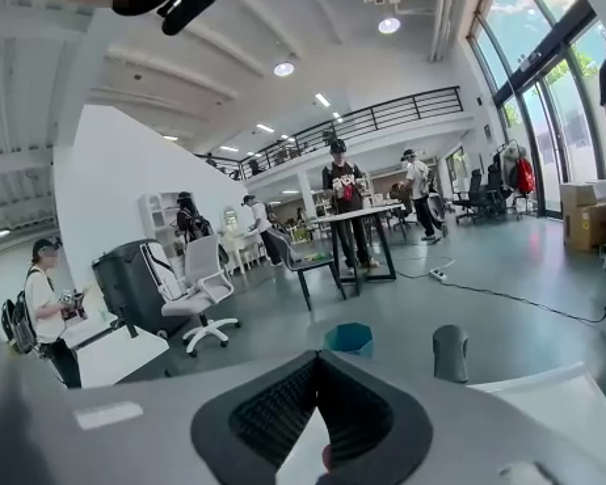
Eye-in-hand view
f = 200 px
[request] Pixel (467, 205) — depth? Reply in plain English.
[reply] The camera sees pixel (467, 205) at a depth of 3.31 metres.
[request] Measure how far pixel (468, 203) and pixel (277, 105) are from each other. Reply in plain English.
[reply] Measured in 3D, the distance from pixel (468, 203) to pixel (277, 105) is 6.50 metres.
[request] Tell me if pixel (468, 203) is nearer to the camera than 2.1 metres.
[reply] no
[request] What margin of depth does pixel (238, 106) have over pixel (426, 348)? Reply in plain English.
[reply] The depth gap between pixel (426, 348) and the farther pixel (238, 106) is 5.56 metres.
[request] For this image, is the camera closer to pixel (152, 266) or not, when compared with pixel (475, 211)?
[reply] yes
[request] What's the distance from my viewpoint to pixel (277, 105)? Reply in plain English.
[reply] Pixel (277, 105) has a depth from the camera of 6.14 metres.
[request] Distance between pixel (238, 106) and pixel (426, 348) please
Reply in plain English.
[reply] The real-world distance between pixel (238, 106) and pixel (426, 348) is approximately 8.43 metres.
